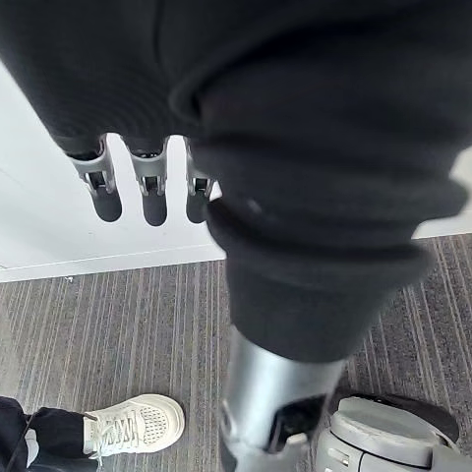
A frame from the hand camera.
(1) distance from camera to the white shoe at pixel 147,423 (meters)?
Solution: Approximately 0.592 meters
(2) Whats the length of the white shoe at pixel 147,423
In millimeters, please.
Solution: Approximately 188 millimeters
